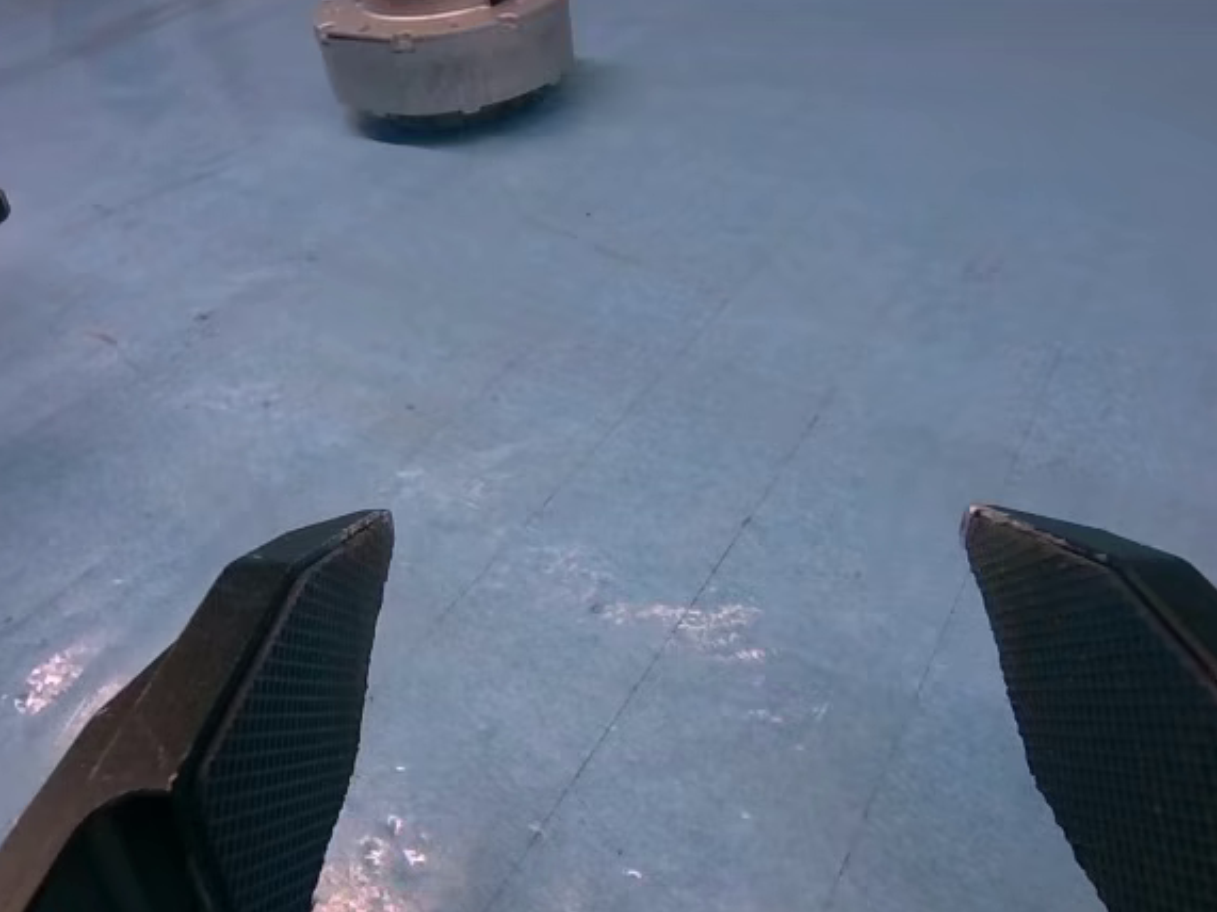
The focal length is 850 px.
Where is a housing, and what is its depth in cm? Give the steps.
Pixel: (446, 39)
Opposite edges: (322, 59), (569, 24)
Size in the image = √((569 - 322)² + (59 - 24)²) = 249 px
Physical size ≈ 9.3 cm
Depth = focal length × physical size / size in the image = 850 × 9.3 / 249 = 31.7 cm
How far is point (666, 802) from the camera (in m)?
0.129
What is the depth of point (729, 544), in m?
0.164
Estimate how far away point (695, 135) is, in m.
0.309
